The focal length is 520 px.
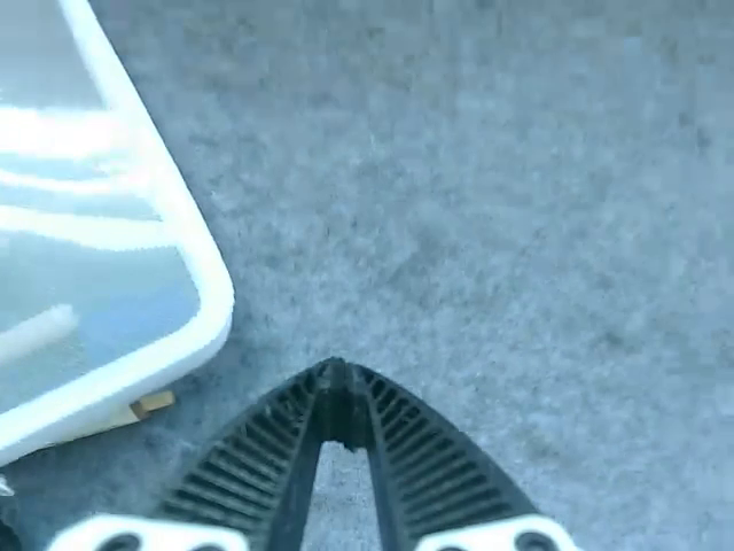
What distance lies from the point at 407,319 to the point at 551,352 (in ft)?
0.205

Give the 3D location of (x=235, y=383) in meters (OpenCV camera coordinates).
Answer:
(-0.059, 0.044, 0.209)

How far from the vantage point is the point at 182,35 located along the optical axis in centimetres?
23.3

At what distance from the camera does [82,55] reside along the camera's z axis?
0.229 metres

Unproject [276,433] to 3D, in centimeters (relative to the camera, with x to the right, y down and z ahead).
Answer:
(-2.0, 3.0, 9.9)

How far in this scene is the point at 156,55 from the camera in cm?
23.0

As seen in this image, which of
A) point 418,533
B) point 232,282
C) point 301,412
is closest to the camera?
point 418,533

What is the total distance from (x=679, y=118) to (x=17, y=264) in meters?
0.299

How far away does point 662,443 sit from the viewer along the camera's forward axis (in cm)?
21.4

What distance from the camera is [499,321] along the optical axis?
221 millimetres

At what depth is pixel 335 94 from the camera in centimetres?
23.4

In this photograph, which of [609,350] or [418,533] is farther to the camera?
[609,350]

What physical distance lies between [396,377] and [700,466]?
0.130m

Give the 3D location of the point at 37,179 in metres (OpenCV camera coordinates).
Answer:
(-0.144, -0.041, 0.218)

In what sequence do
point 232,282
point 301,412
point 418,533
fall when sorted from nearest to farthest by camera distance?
point 418,533 → point 301,412 → point 232,282

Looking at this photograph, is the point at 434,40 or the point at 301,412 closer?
the point at 301,412

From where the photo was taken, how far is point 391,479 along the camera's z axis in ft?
0.296

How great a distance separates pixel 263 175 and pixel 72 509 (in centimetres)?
15.1

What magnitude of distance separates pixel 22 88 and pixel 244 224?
113mm

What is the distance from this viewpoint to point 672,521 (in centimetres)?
20.7

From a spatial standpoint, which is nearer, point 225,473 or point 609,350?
point 225,473

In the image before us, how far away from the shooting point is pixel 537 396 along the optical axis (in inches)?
8.49

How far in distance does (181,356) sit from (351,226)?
0.086 metres
